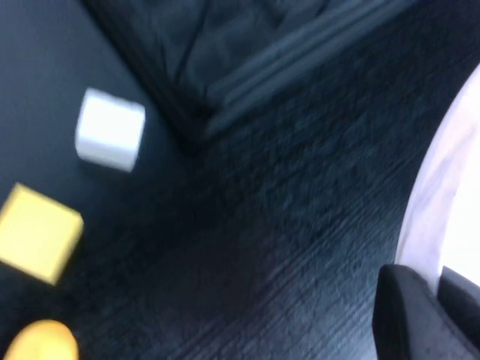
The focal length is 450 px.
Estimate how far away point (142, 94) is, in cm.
34.1
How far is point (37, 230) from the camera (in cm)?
25.8
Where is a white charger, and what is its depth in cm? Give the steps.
Pixel: (110, 124)
Opposite edges: (78, 122), (141, 137)
Size in the image = √((141 - 78)² + (137 - 122)²) = 65 px
Actual size ≈ 4.0 cm
Depth = focal length · actual size / size in the image = 450 · 4.0 / 65 = 27.7 cm
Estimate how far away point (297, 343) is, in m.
0.315
